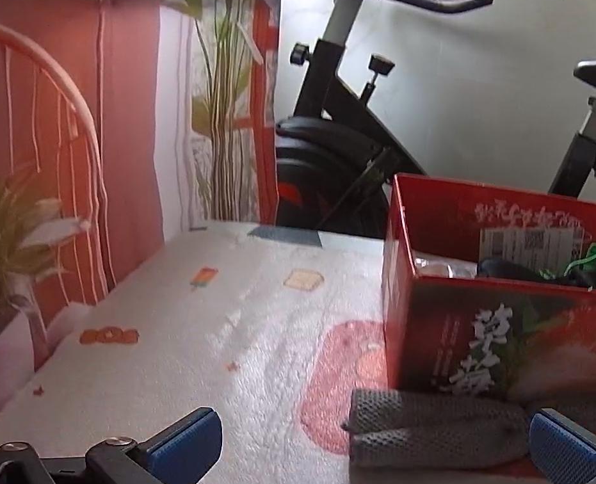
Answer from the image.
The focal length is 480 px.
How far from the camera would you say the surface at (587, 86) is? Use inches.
41.6
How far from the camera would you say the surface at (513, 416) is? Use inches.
12.4
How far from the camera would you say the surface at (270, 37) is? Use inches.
33.0
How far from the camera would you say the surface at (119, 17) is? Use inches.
17.5
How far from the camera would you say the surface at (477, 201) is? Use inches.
19.9
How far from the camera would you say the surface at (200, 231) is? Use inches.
26.9
